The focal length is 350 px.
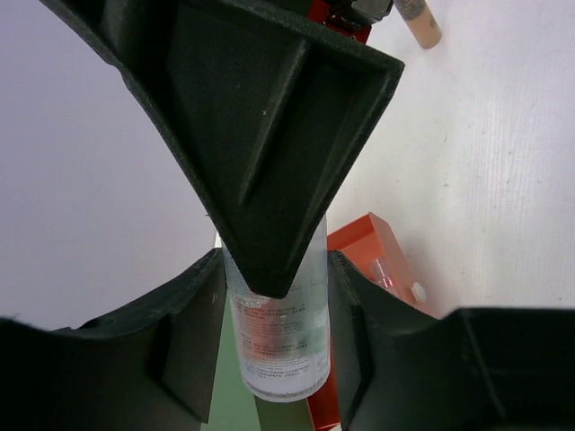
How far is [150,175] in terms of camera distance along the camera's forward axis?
1.980ft

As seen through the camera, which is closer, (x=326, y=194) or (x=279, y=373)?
(x=326, y=194)

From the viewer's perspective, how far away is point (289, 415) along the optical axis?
0.324 metres

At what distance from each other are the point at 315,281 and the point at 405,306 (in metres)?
0.052

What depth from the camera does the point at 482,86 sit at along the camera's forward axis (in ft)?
1.432

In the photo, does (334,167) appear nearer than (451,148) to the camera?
Yes

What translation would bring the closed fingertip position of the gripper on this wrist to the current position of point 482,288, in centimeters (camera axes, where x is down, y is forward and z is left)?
(6.3, 25.4, -22.9)

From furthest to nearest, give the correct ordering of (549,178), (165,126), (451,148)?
(451,148)
(549,178)
(165,126)

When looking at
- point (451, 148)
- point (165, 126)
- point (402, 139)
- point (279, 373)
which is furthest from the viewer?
point (402, 139)

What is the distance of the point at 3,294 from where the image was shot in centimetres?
45.4

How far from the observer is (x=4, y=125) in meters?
0.449

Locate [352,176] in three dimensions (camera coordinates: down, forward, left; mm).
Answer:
(-67, 534, -95)

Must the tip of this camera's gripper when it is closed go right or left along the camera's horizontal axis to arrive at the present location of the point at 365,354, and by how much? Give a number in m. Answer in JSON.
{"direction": "right", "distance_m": 0.022}

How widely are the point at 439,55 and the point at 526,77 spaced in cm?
11.6

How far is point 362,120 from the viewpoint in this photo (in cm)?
9.1

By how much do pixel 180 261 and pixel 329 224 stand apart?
295 millimetres

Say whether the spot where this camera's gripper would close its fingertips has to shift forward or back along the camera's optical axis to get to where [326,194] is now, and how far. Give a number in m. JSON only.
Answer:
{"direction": "back", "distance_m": 0.047}

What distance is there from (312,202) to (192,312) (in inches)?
1.79

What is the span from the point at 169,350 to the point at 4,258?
514 millimetres

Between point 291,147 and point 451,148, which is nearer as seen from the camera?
point 291,147

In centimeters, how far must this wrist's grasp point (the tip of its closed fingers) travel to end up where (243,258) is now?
4.1

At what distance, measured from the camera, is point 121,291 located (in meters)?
0.573

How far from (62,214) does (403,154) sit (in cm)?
49.5

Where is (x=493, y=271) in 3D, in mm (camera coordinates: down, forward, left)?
(59, 399, -234)

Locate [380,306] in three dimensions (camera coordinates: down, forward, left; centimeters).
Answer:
(2.1, 8.6, -2.2)

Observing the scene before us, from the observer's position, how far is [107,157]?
548 mm

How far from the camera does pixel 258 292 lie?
0.385ft
